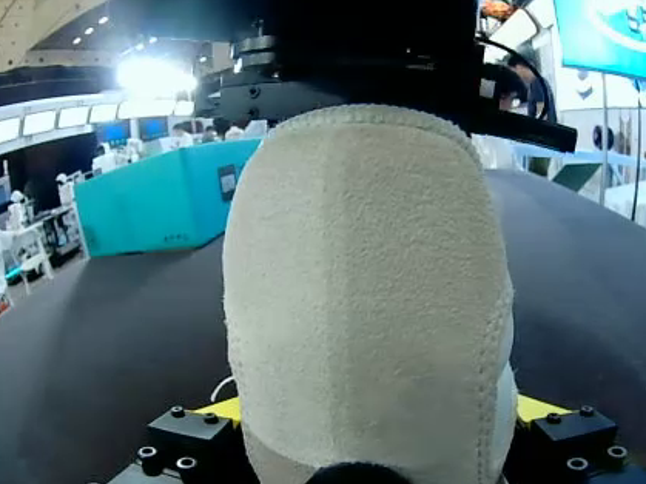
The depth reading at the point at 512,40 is 403.7 cm.
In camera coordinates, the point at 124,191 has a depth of 43.7 cm.
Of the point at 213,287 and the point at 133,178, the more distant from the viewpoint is the point at 133,178.
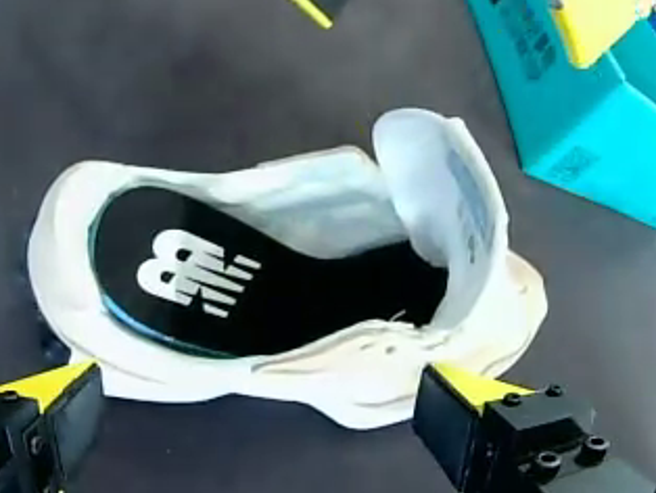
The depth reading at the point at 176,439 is 20.2 cm.
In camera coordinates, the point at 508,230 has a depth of 35.2 cm.
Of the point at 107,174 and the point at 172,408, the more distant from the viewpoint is the point at 172,408.
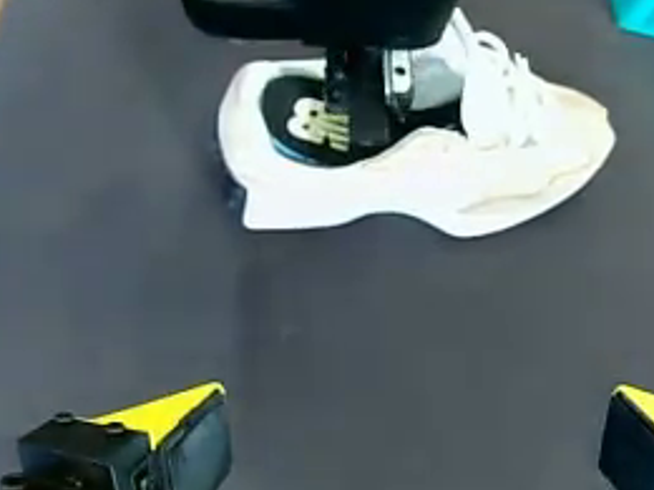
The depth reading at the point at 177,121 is 40.8 cm.
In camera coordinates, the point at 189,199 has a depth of 39.1 cm.
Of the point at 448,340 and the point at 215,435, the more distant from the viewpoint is the point at 448,340.
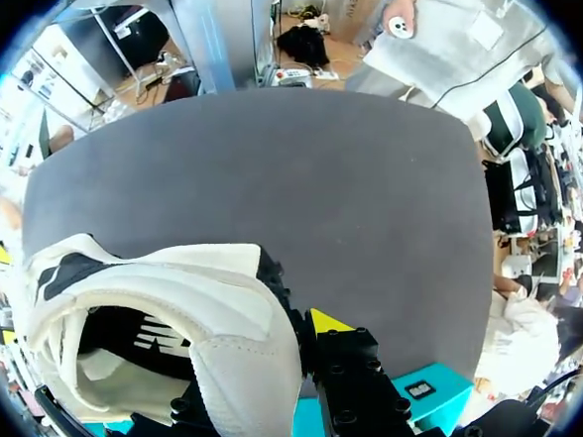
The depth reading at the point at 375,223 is 36.0 cm.
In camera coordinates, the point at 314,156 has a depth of 37.0 cm.
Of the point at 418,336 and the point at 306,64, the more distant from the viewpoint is the point at 306,64.
